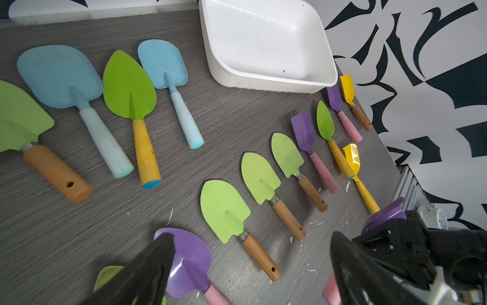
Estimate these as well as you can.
Check the distance from my fingertips to the purple shovel blade near 191,263. Round it. Tell me briefly. 21 cm, roughly.
I need to line up with the blue shovel near 159,55. How far sideways? Round it. Answer in a sentence. My estimate is 16 cm left.
depth of the blue shovel near 159,55
Round it. Answer in a sentence. It's 31 cm away.
